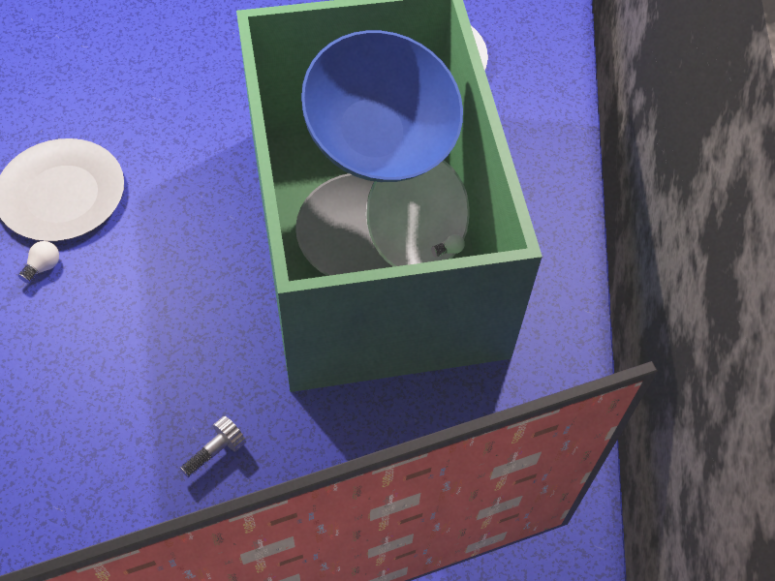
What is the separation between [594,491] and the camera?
1.09 meters

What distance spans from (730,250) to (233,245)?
607 mm

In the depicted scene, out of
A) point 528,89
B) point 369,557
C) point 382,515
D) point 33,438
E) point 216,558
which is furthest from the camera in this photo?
point 528,89

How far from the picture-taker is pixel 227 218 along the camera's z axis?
1264 millimetres

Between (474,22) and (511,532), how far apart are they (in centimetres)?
83.3

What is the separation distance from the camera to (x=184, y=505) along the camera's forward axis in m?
1.07

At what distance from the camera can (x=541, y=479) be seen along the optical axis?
0.77 meters

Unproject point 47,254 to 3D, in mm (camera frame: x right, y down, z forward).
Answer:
(-402, -43, 1192)

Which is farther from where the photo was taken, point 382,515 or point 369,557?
point 369,557

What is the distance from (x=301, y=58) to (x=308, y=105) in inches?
5.52

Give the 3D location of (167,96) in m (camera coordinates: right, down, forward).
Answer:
(-0.299, -0.263, 1.364)

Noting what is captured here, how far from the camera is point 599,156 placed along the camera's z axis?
133.4cm

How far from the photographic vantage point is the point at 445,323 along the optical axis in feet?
3.51

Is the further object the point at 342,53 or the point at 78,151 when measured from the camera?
the point at 78,151

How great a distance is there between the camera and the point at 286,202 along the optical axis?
127.5cm

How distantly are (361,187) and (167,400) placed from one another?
35.9 centimetres

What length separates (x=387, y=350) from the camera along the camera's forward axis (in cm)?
109.8

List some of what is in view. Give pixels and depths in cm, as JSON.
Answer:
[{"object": "bowl", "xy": [417, 215], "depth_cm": 120.1}]
